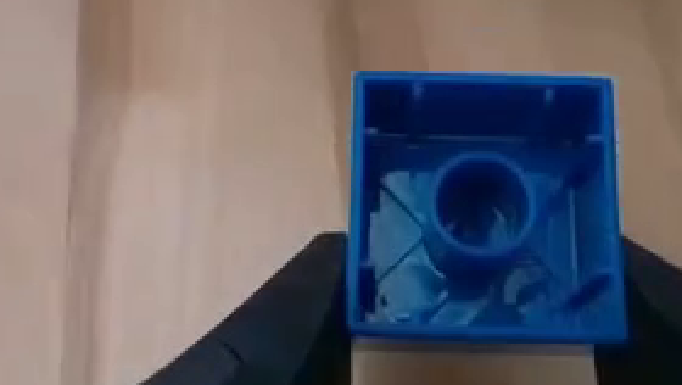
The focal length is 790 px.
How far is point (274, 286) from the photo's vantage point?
9.0 cm

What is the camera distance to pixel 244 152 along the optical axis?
14.5 centimetres

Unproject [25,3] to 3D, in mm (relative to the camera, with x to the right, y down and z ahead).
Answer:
(-62, -37, 157)

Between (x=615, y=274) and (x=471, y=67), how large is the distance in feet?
0.250

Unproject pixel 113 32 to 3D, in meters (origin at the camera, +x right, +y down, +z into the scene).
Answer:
(-0.044, -0.031, 0.155)

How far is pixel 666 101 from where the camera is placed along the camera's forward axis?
0.506 ft

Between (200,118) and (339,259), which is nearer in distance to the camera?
(339,259)

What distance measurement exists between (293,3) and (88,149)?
49mm

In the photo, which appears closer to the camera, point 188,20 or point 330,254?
point 330,254

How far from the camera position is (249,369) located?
0.070 m

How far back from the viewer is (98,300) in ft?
0.434

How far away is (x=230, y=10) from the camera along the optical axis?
0.159 meters

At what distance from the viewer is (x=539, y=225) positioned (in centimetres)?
9.5

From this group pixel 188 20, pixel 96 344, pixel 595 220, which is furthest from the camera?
pixel 188 20

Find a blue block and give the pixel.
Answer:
(481, 242)

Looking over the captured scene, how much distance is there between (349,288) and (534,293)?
0.023 m

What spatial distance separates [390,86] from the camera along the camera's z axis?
9.3cm

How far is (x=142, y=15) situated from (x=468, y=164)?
3.57 inches
